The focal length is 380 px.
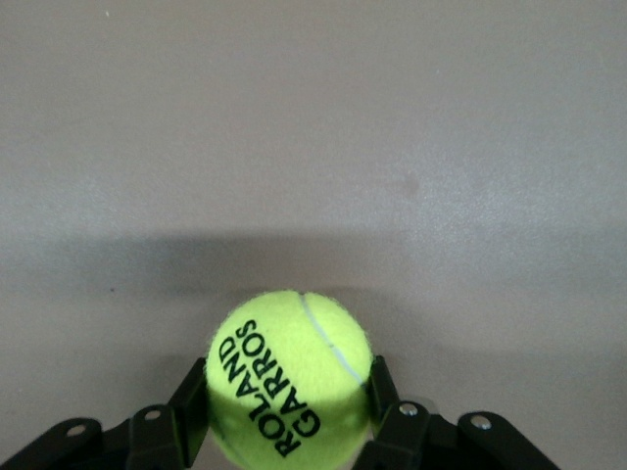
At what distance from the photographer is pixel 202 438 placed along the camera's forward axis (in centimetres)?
14.0

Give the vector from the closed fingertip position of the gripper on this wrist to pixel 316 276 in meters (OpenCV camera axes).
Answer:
(0.011, -0.041, 0.016)

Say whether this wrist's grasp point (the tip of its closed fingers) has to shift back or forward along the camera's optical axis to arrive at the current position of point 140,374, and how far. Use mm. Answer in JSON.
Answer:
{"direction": "forward", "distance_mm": 21}

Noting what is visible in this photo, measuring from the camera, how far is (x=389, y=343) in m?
0.177

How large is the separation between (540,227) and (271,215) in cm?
12.5

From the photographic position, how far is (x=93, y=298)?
0.614 feet

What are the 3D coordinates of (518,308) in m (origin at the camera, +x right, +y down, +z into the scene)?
(0.094, 0.033, 0.174)

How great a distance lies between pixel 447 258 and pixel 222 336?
106 mm

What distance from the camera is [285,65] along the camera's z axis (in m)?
0.182

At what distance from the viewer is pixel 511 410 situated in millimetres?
173

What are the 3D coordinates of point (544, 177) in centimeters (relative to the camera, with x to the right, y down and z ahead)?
(10.5, -2.7, 17.4)

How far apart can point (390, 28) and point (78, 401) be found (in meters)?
0.237

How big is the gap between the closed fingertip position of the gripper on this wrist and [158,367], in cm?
6.9

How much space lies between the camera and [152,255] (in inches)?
7.30

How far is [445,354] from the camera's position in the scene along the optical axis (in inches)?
6.90

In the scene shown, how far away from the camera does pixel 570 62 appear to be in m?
0.173

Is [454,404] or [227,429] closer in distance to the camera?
[227,429]

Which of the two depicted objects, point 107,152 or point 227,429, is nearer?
point 227,429

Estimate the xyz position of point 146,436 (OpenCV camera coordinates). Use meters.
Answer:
(-0.046, 0.055, 0.102)

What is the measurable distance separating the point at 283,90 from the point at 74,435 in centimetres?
15.6

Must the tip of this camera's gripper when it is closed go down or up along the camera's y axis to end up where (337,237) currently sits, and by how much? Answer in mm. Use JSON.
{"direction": "up", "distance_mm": 59}

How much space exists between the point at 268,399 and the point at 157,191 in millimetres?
118

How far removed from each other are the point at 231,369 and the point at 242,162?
0.324ft

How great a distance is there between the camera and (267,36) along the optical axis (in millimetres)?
183
